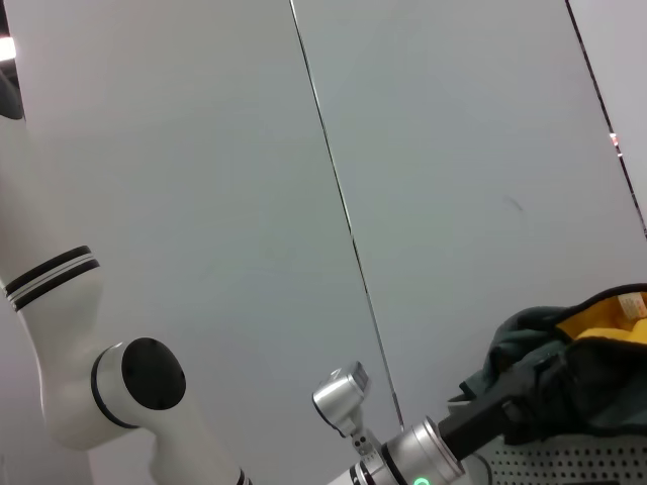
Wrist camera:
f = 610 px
From the lens, the point at x=501, y=22 is about 32.6in away.
From the lens, the point at x=67, y=61 is about 33.5in away.
From the lens, the point at x=291, y=47 is about 33.2in away.
From the lens, the point at x=389, y=276 is about 32.3in away.
From the lens, the point at x=172, y=424 is about 18.2in away.
